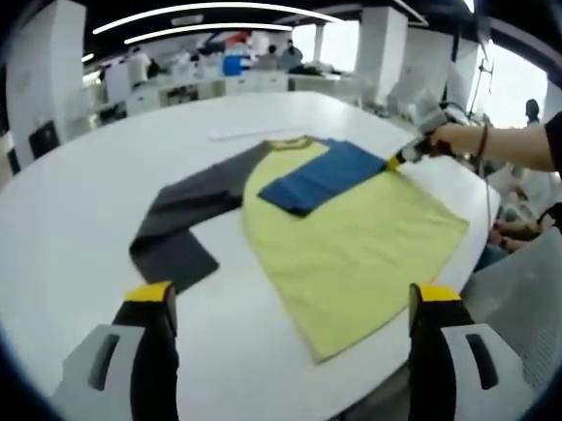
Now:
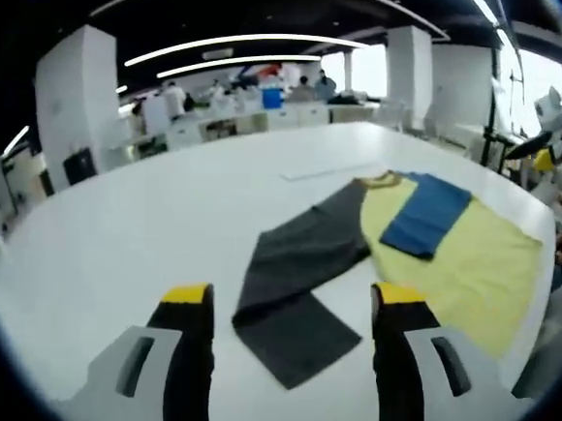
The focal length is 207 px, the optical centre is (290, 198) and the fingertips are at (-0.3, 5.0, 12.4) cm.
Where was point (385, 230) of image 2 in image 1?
[267, 186]
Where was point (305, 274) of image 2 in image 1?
[186, 216]
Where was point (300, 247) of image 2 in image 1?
[189, 196]
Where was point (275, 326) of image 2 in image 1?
[157, 253]
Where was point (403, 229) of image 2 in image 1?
[287, 187]
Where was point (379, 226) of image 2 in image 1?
[263, 182]
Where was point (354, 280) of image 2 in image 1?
[224, 222]
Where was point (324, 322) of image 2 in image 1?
[191, 251]
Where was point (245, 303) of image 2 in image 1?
[140, 236]
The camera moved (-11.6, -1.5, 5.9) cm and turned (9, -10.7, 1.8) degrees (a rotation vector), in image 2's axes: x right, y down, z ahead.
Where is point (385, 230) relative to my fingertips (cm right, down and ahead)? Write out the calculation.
Same point in image 1: (267, 186)
Lens distortion: too large to triangulate
Estimated depth ≈ 28.8 cm
Right of the camera ≈ 14.5 cm
Down from the camera ≈ 4.9 cm
Offset = (right, down, depth) − fingertips = (14.5, 4.9, 28.8) − (-0.3, 5.0, 12.4) = (14.8, -0.1, 16.4) cm
Between the fingers? no
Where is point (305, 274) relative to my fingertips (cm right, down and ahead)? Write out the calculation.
Same point in image 1: (186, 216)
Lens distortion: too large to triangulate
Estimated depth ≈ 23.5 cm
Right of the camera ≈ 1.9 cm
Down from the camera ≈ 9.0 cm
Offset = (right, down, depth) − fingertips = (1.9, 9.0, 23.5) − (-0.3, 5.0, 12.4) = (2.2, 4.0, 11.1) cm
Between the fingers? no
